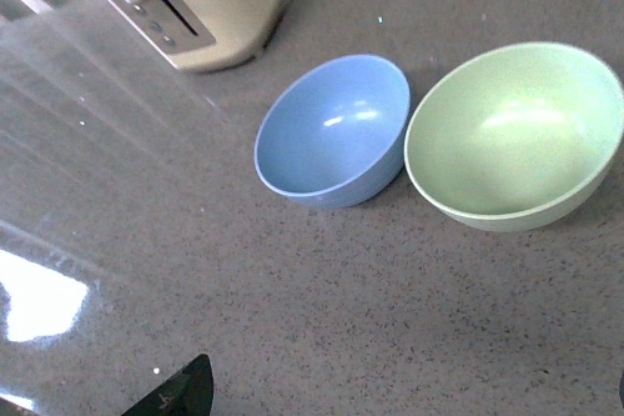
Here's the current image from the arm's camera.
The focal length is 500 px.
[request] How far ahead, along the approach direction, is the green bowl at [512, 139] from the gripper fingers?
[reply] 27.7 cm
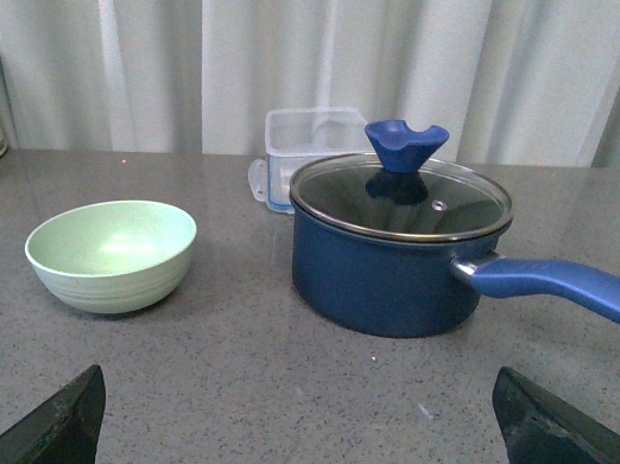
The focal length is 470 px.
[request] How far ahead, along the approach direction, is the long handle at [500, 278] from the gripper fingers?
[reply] 17.1 cm
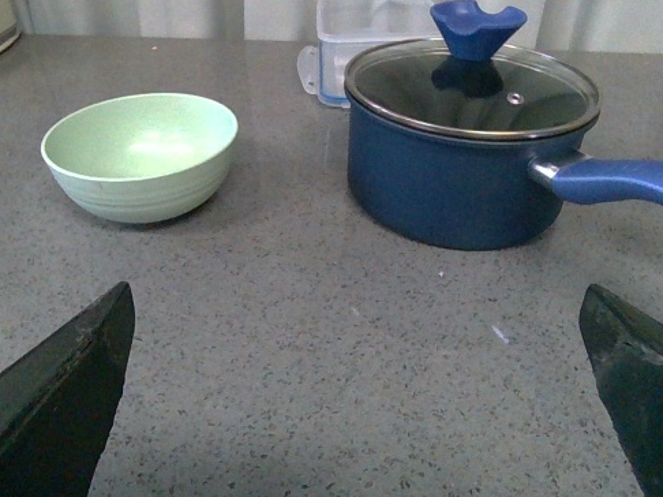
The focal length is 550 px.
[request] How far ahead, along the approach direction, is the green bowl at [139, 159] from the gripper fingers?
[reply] 30.6 cm
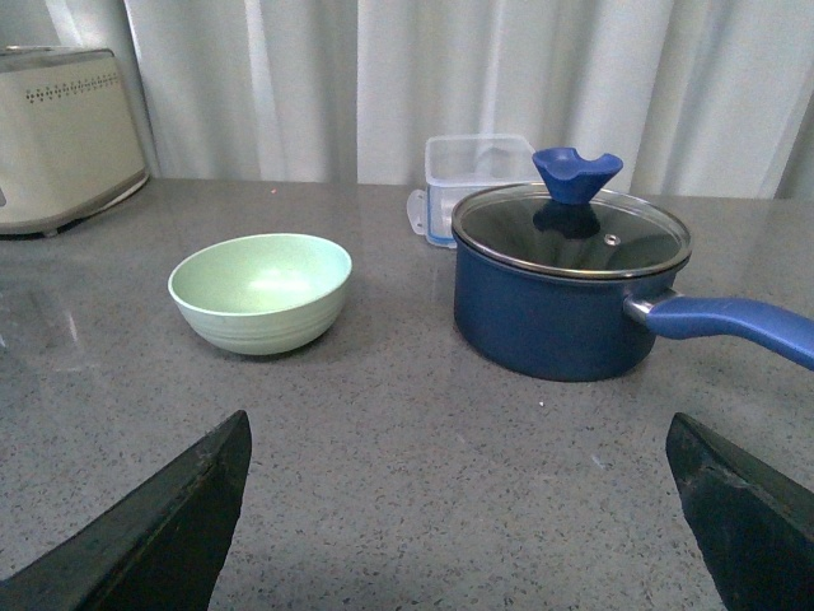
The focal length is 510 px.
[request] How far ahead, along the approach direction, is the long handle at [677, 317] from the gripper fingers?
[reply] 17.1 cm
